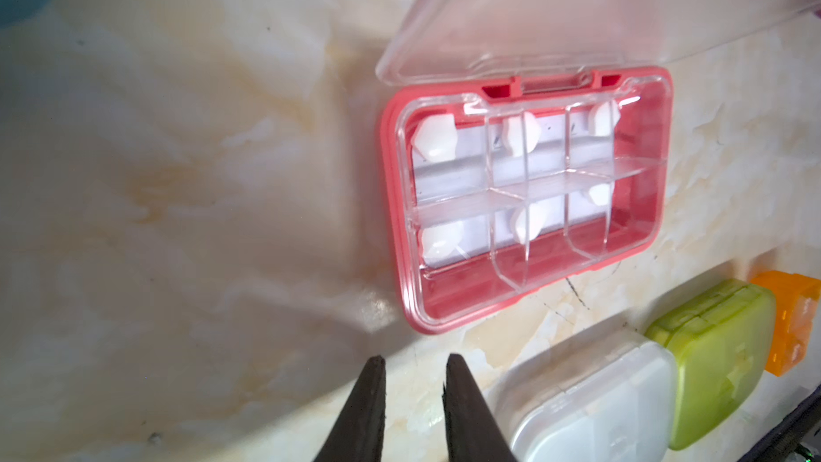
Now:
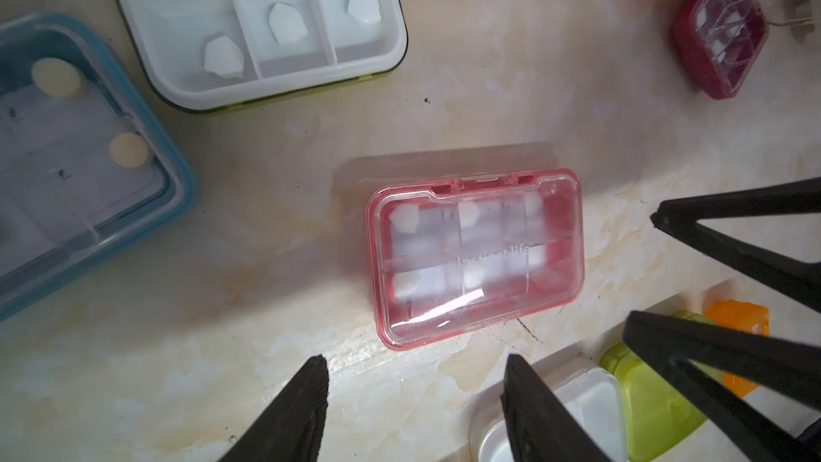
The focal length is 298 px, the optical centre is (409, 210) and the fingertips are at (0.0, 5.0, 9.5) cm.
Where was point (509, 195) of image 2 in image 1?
[578, 107]
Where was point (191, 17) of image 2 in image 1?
out of view
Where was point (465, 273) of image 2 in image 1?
[517, 223]
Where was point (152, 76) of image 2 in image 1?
out of view
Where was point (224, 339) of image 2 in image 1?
[134, 280]
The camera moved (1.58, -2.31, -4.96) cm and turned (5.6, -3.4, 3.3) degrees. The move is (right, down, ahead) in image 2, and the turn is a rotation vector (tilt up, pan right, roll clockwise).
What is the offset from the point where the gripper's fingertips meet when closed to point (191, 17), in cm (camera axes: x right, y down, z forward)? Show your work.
In image 1: out of view, so can't triangulate
Depth by eye ≈ 10.4 cm
Right of the camera ≈ -7.7 cm
Down from the camera ≈ -6.3 cm
Offset = (right, down, depth) - fingertips = (-7.7, -6.3, 10.4) - (0.0, 5.0, 9.5) = (-7.7, -11.3, 0.9) cm
Between the fingers? no
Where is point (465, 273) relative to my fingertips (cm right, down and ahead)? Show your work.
In image 1: (517, 223)
Lens distortion: small
Corrected for the turn = (517, 223) rotated by (-5.6, 3.4, -3.3) degrees = (540, 246)
Shift in x = 540 - 465 = 75 px
Pixels from centre = 540 - 409 = 131 px
Depth = (focal length · move right - pixels from centre · move ahead) / shift = (298 · 1.58 - 131 · (-4.96)) / 75 = (470.84 - (-649.76)) / 75 = 1120.6 / 75 = 14.9 cm
Right of the camera ≈ 2.8 cm
Down from the camera ≈ 2.9 cm
Offset = (right, down, depth) - fingertips = (2.8, 2.9, 14.9) - (0.0, 5.0, 9.5) = (2.8, -2.1, 5.4) cm
Between the fingers? no
